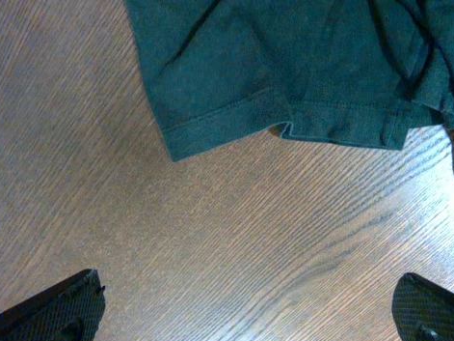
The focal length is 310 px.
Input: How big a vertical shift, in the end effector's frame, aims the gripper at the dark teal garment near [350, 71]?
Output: 5 cm up
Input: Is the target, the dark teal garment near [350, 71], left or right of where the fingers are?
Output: right
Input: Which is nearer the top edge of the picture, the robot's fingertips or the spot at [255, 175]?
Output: the spot at [255, 175]
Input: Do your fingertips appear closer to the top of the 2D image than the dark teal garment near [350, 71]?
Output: no
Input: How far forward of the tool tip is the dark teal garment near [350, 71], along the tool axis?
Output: 13 cm
